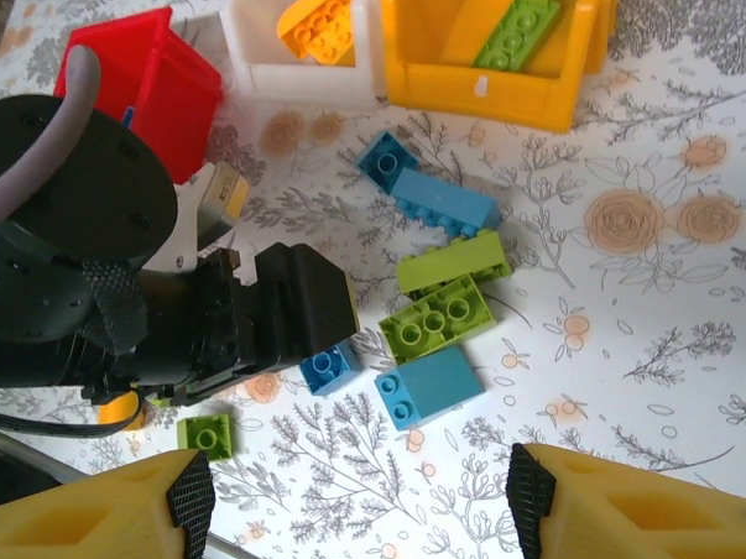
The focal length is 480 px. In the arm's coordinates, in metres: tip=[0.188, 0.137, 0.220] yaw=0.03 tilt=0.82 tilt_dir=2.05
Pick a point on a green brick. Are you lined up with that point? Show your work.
Green brick: at (437, 315)
Going straight down, the gripper lands at: (510, 437)
Offset right in the picture ≈ -0.033 m
Offset up in the picture ≈ 0.071 m
Picture right, in the arm's axes = (cos(yaw), sin(yaw)) = (cos(0.03), sin(0.03)) = (1.000, 0.030)
Picture up, in the arm's axes = (-sin(yaw), cos(yaw)) = (-0.030, 1.000)
Move = offset right × picture right + offset up × picture up = -0.033 × (1.000, 0.030) + 0.071 × (-0.030, 1.000) = (-0.035, 0.070) m
Target = tip + move = (0.188, 0.137) + (-0.035, 0.070) = (0.153, 0.207) m
Distance to move = √((-0.035)² + 0.070²) = 0.078 m
Lined up (within 0.02 m)? 0.078 ≥ 0.02, so no
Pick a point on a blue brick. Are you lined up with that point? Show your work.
Blue brick: at (427, 387)
Going straight down, the gripper lands at: (510, 437)
Offset right in the picture ≈ -0.038 m
Offset up in the picture ≈ 0.028 m
Picture right, in the arm's axes = (cos(yaw), sin(yaw)) = (cos(0.03), sin(0.03)) = (1.000, 0.030)
Picture up, in the arm's axes = (-sin(yaw), cos(yaw)) = (-0.030, 1.000)
Move = offset right × picture right + offset up × picture up = -0.038 × (1.000, 0.030) + 0.028 × (-0.030, 1.000) = (-0.039, 0.027) m
Target = tip + move = (0.188, 0.137) + (-0.039, 0.027) = (0.149, 0.164) m
Distance to move = √((-0.039)² + 0.027²) = 0.047 m
Lined up (within 0.02 m)? 0.047 ≥ 0.02, so no
